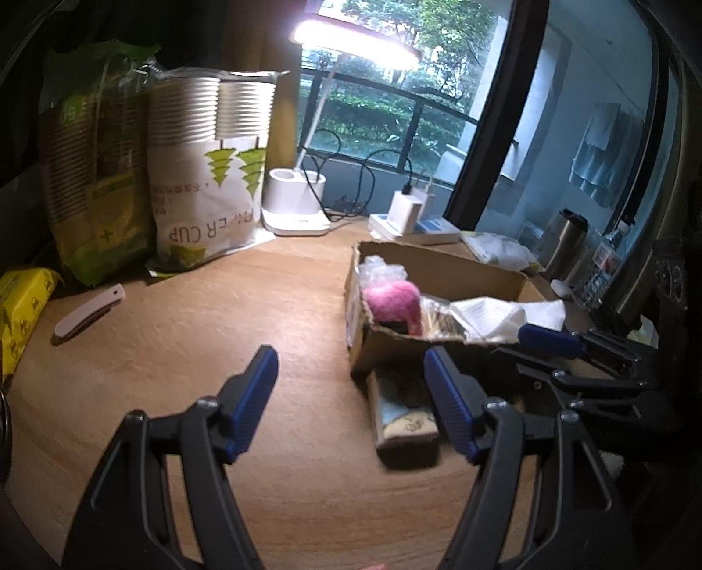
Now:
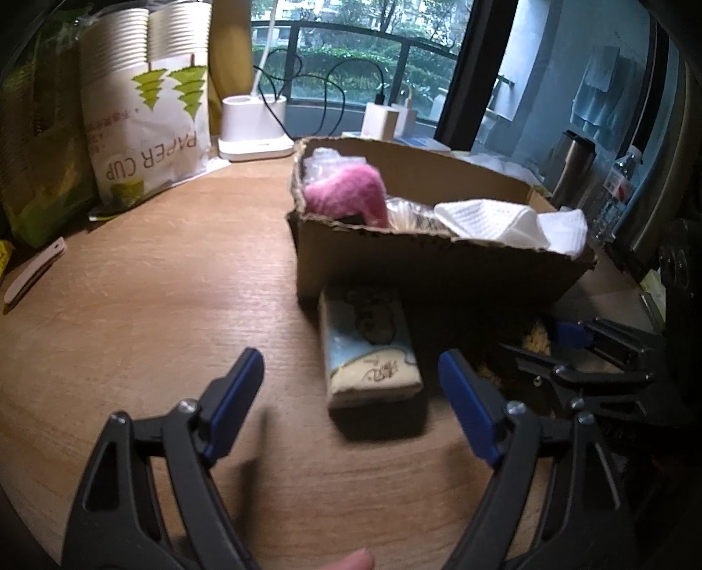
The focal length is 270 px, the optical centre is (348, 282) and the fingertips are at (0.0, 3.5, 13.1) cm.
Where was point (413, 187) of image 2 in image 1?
[433, 282]
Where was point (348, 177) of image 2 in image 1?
[398, 293]
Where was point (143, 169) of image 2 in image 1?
[207, 238]
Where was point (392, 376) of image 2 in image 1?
[420, 428]
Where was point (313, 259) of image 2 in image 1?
[372, 351]
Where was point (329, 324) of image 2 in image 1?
[380, 394]
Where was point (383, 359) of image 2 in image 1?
[415, 417]
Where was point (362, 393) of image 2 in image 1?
[402, 439]
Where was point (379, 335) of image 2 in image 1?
[413, 401]
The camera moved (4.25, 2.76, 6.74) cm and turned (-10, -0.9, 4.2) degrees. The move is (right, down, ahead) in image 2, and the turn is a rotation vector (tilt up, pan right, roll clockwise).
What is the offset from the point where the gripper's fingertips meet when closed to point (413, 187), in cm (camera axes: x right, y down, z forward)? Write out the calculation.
Match in image 1: (433, 282)
Lens distortion: too large to triangulate
Depth by eye ≈ 24.4 cm
Right of the camera ≈ 6.4 cm
Down from the camera ≈ -9.2 cm
From the fingertips = (right, down, depth) − fingertips = (6.4, -9.2, 24.4) − (0.0, 3.5, 13.1) = (6.4, -12.7, 11.3) cm
If I closed now, would that point be between the fingertips? no
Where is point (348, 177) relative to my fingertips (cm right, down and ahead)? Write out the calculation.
Match in image 1: (398, 293)
Lens distortion: too large to triangulate
Depth by eye ≈ 14.5 cm
Right of the camera ≈ 0.0 cm
Down from the camera ≈ -6.0 cm
From the fingertips = (right, down, depth) − fingertips = (0.0, -6.0, 14.5) − (0.0, 3.5, 13.1) = (0.0, -9.5, 1.4) cm
If I closed now, would that point be between the fingertips? no
